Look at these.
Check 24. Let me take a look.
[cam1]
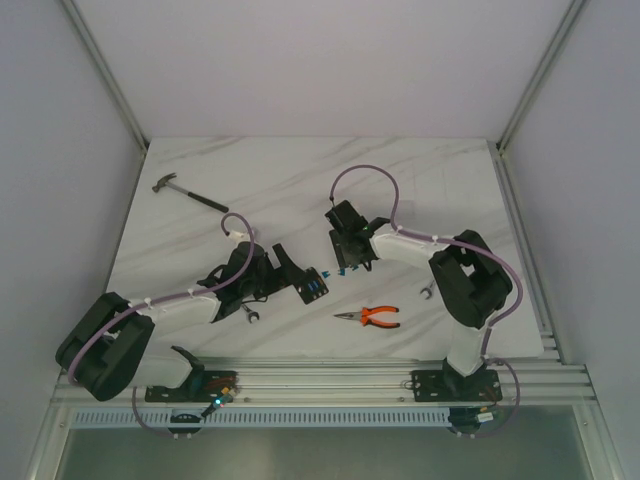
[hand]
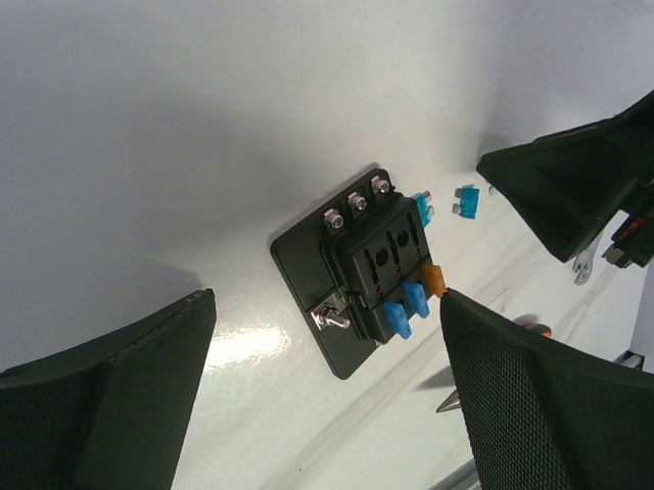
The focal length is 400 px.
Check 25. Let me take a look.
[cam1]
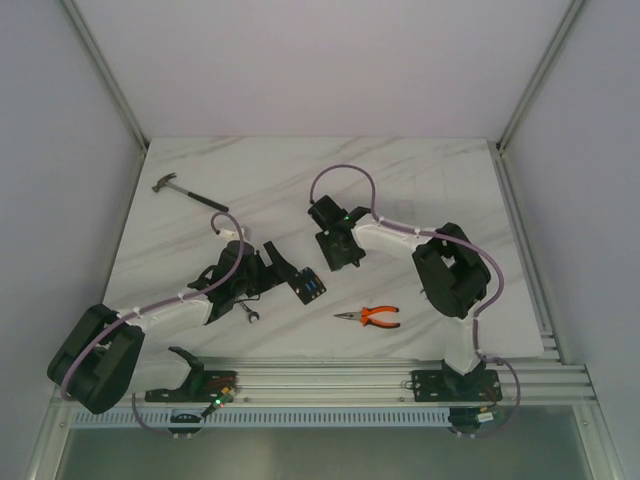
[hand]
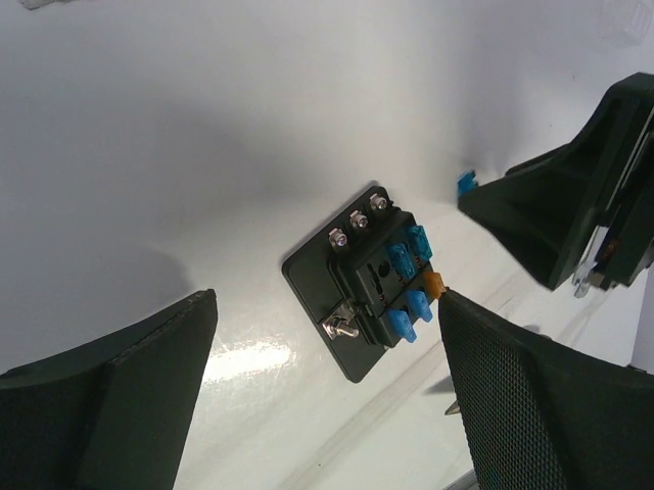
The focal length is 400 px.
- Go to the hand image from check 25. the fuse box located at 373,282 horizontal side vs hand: Right
